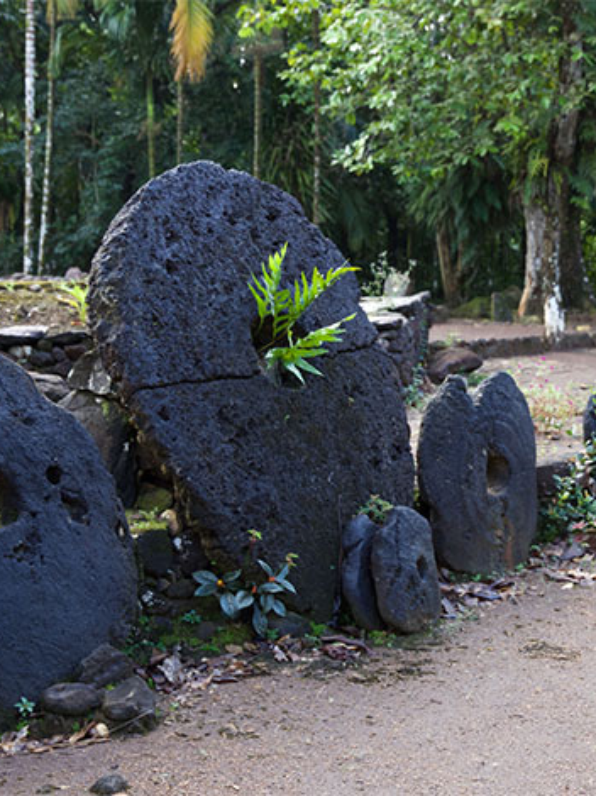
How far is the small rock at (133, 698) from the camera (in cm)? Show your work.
Endpoints: (101, 703), (158, 703)
True size ≈ 18.1 cm
Apparent size = 158 − 101 = 57 px
Focal length ≈ 1070 px
Depth = focal length × true size ÷ apparent size = 1070 × 18.1 ÷ 57 = 339.8 cm
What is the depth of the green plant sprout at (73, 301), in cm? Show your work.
Endpoints: (79, 282), (80, 322)
True size ≈ 32.4 cm
Apparent size = √((80 − 79)² + (322 − 282)²) = 40 px
Depth = focal length × true size ÷ apparent size = 1070 × 32.4 ÷ 40 = 866.7 cm
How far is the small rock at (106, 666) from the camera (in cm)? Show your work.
Endpoints: (77, 669), (136, 669)
True size ≈ 19.6 cm
Apparent size = 136 − 77 = 59 px
Depth = focal length × true size ÷ apparent size = 1070 × 19.6 ÷ 59 = 355.5 cm
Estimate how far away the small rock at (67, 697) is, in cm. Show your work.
Endpoints: (40, 699), (101, 699)
True size ≈ 19.5 cm
Apparent size = 101 − 40 = 61 px
Depth = focal length × true size ÷ apparent size = 1070 × 19.5 ÷ 61 = 342.0 cm
